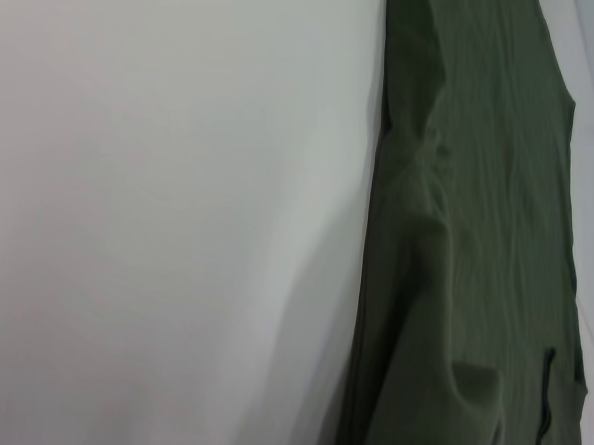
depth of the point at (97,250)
In this image, the depth of the point at (97,250) is roughly 5 in.

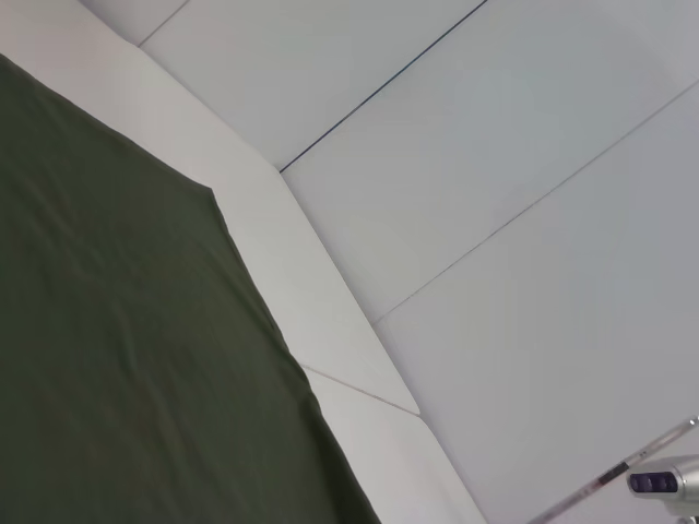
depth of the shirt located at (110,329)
In this image, the depth of the shirt located at (110,329) is roughly 17 in.

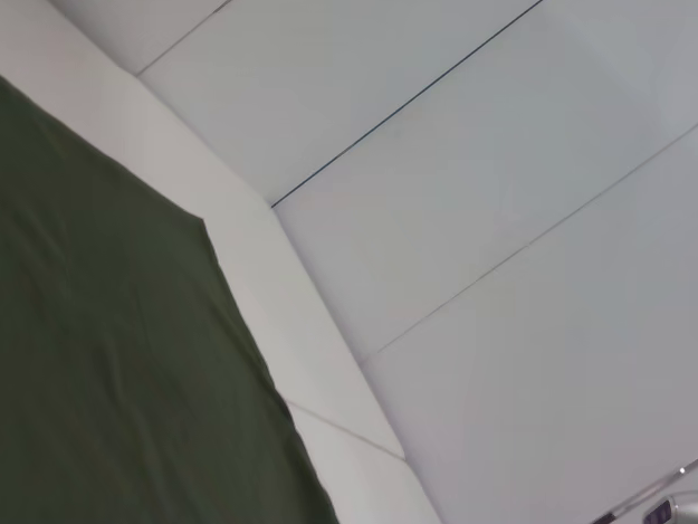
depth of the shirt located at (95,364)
In this image, the depth of the shirt located at (95,364) is roughly 17 in.

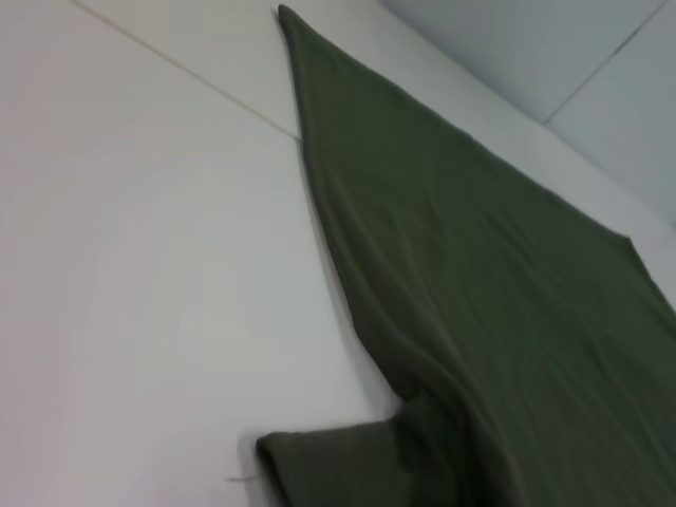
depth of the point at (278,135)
In this image, the depth of the point at (278,135) is roughly 16 in.

